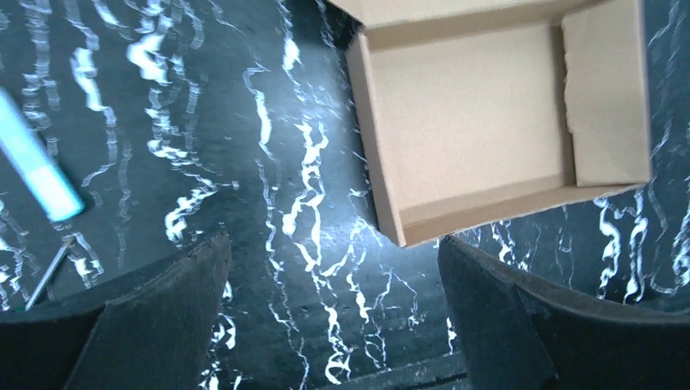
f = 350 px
**Question:** Looking down the gripper's axis, how far ahead of the tips is the highlighter (m)? Answer in JSON.
**Answer:** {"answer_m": 0.118}

**Question:** How far would my fingertips travel in a straight line to get to the box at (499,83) (m)? Answer in JSON.
**Answer:** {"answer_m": 0.310}

